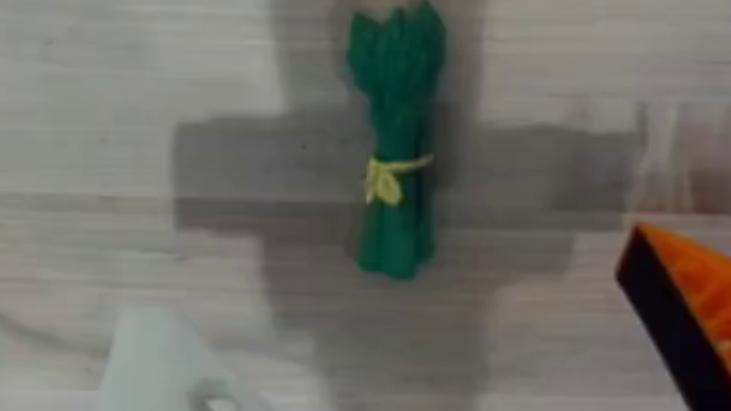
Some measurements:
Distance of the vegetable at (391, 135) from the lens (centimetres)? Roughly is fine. 24 centimetres.
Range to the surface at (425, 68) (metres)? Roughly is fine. 0.23 metres.
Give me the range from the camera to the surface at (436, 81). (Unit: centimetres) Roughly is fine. 24 centimetres.
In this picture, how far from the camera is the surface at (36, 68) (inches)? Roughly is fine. 10 inches.
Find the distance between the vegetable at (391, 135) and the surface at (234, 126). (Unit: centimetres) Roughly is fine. 6 centimetres.
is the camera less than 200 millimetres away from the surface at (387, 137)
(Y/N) N.
